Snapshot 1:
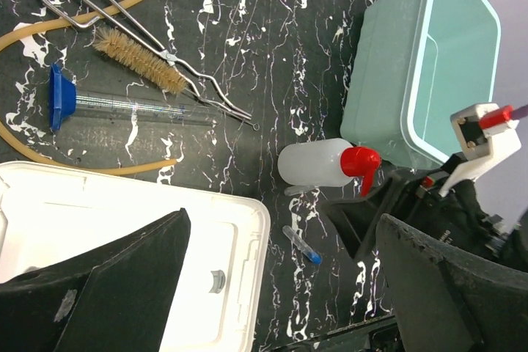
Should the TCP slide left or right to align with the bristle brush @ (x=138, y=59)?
Left.
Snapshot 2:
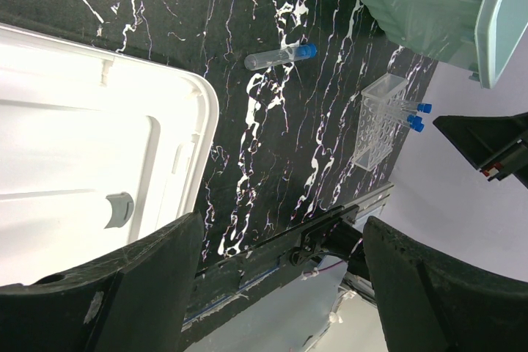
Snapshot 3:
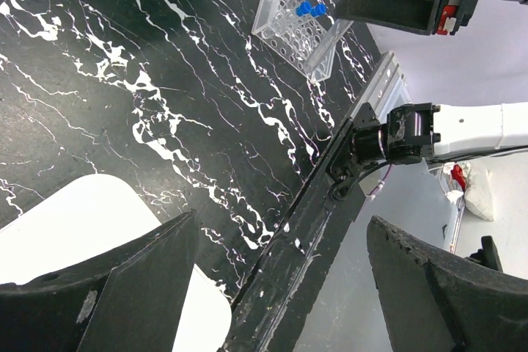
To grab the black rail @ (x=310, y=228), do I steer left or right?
Right.
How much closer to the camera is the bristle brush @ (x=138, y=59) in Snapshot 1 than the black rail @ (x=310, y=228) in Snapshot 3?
0.16 metres.
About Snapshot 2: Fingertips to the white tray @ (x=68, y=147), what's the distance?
About 0.13 metres.
